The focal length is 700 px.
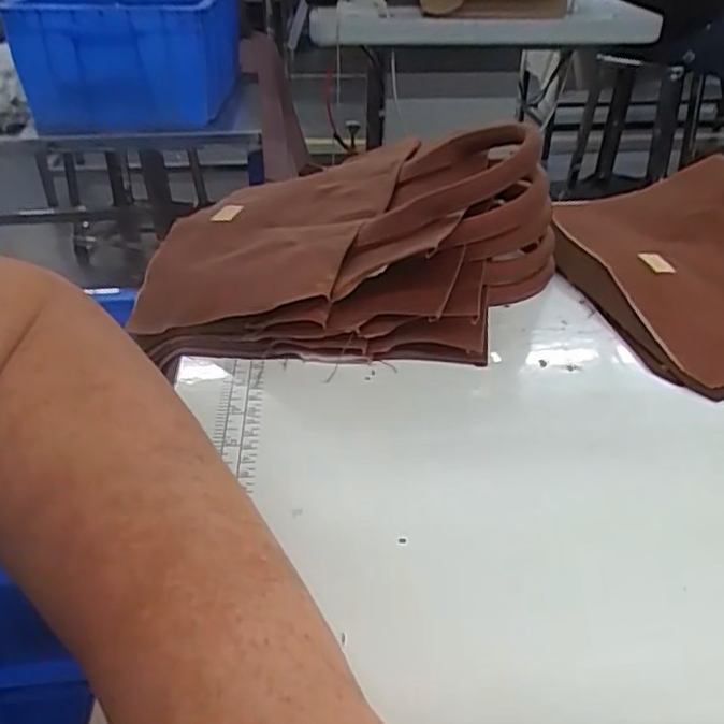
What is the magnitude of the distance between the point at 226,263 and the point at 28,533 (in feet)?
0.825

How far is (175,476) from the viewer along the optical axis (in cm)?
23.5

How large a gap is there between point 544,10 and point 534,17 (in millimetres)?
23

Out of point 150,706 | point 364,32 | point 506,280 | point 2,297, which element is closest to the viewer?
point 150,706

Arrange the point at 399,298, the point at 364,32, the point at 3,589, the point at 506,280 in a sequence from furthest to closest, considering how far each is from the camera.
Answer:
1. the point at 364,32
2. the point at 3,589
3. the point at 506,280
4. the point at 399,298

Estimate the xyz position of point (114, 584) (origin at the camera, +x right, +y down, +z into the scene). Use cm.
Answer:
(-7.4, 6.7, 21.0)

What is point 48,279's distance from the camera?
29.3cm

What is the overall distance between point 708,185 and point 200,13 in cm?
94.0

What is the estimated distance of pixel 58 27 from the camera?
1195mm

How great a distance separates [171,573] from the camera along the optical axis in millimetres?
208

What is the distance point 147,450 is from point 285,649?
8.2 cm

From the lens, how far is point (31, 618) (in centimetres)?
58.9

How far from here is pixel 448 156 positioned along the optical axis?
18.99 inches

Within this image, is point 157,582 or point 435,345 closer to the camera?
point 157,582

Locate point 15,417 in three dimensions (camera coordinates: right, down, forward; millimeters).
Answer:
(-122, 19, 246)

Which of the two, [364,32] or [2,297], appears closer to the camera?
[2,297]

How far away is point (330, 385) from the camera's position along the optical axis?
0.390 meters

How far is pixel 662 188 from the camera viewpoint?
551 mm

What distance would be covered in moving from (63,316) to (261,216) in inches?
10.29

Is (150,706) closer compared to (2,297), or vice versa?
(150,706)

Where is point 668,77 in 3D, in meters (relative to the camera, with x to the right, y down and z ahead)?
(1.027, -0.951, 2.341)

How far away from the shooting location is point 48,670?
24.63 inches

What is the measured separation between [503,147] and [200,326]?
24.6 centimetres
